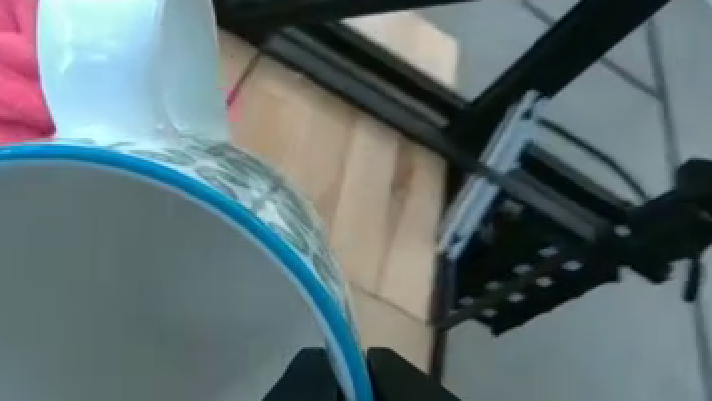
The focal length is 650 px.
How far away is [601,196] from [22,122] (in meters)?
0.54

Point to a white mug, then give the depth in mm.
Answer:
(74, 330), 111 mm

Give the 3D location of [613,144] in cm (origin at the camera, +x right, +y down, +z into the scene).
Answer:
(91.6, -19.3, 246.5)

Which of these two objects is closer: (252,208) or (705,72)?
(252,208)

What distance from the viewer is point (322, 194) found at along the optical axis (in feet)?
1.71

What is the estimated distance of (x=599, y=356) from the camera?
1874 millimetres

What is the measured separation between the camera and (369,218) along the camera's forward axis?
21.14 inches

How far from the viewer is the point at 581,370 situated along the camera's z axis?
180.0 centimetres

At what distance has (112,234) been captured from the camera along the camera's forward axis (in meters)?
0.11

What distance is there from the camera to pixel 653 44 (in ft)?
10.32

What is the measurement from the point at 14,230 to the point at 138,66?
0.113 ft

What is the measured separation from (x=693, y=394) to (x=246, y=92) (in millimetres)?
1982

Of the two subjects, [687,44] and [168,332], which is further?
[687,44]

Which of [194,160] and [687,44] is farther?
[687,44]

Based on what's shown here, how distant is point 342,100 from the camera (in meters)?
0.59

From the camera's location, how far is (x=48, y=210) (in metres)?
0.10

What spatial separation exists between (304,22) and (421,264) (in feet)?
0.74

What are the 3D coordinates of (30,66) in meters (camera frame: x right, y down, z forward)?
(-0.203, -0.083, 0.391)
